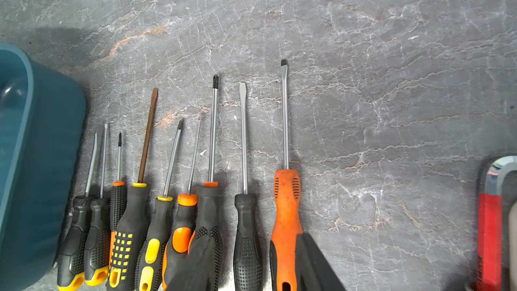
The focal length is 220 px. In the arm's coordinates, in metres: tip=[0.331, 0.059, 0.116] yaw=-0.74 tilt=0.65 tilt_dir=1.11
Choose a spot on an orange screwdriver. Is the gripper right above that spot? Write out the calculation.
Orange screwdriver: at (286, 210)
Spot straight below the gripper: (275, 213)
Error right in the picture ≈ 0.009 m
Error up in the picture ≈ 0.003 m
Picture right, in the arm's axes = (cos(yaw), sin(yaw)) = (cos(-0.74), sin(-0.74)) = (0.738, -0.674)
Picture up, in the arm's axes = (-sin(yaw), cos(yaw)) = (0.674, 0.738)
Move = error right × picture right + error up × picture up = 0.009 × (0.738, -0.674) + 0.003 × (0.674, 0.738) = (0.009, -0.004) m
Goal = tip + move = (0.331, 0.059) + (0.009, -0.004) = (0.340, 0.055) m
Length of the move = √(0.009² + (-0.004)²) = 0.010 m
Lined up (within 0.02 m)? 0.010 < 0.02, so yes
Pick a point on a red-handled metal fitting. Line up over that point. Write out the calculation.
Red-handled metal fitting: at (489, 233)
Spot straight below the gripper: (275, 213)
Error right in the picture ≈ 0.153 m
Error up in the picture ≈ -0.008 m
Picture right, in the arm's axes = (cos(yaw), sin(yaw)) = (cos(-0.74), sin(-0.74)) = (0.738, -0.674)
Picture up, in the arm's axes = (-sin(yaw), cos(yaw)) = (0.674, 0.738)
Move = error right × picture right + error up × picture up = 0.153 × (0.738, -0.674) + (-0.008) × (0.674, 0.738) = (0.108, -0.109) m
Goal = tip + move = (0.331, 0.059) + (0.108, -0.109) = (0.439, -0.050) m
Length of the move = √(0.108² + (-0.109)²) = 0.153 m
Lined up already (within 0.02 m)? 0.153 ≥ 0.02, so no
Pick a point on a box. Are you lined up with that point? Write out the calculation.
Box: at (16, 160)
Spot straight below the gripper: (275, 213)
Error right in the picture ≈ -0.222 m
Error up in the picture ≈ 0.038 m
Picture right, in the arm's axes = (cos(yaw), sin(yaw)) = (cos(-0.74), sin(-0.74)) = (0.738, -0.674)
Picture up, in the arm's axes = (-sin(yaw), cos(yaw)) = (0.674, 0.738)
Move = error right × picture right + error up × picture up = -0.222 × (0.738, -0.674) + 0.038 × (0.674, 0.738) = (-0.138, 0.178) m
Goal = tip + move = (0.331, 0.059) + (-0.138, 0.178) = (0.193, 0.237) m
Length of the move = √((-0.138)² + 0.178²) = 0.225 m
Lined up (within 0.02 m)? 0.225 ≥ 0.02, so no
